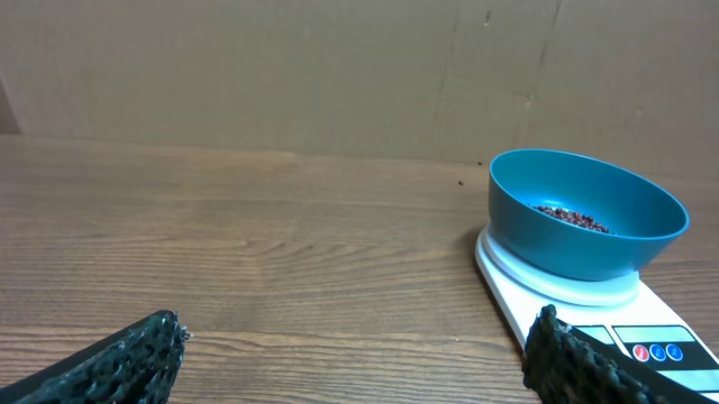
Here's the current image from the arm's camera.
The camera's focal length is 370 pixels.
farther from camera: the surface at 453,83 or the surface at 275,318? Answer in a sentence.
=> Ranking the surface at 453,83 and the surface at 275,318 by depth, the farther comes out as the surface at 453,83.
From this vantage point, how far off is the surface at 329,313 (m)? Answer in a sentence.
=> From where the picture was taken, the surface at 329,313 is about 0.319 m away.
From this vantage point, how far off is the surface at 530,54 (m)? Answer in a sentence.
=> In camera coordinates, the surface at 530,54 has a depth of 0.549 m.
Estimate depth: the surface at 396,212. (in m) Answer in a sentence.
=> The z-distance from the camera to the surface at 396,212 is 0.472 m.
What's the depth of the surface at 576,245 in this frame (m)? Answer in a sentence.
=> In camera coordinates, the surface at 576,245 has a depth of 0.288 m.
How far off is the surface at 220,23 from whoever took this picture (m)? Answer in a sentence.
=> From the lens, the surface at 220,23 is about 0.512 m away.
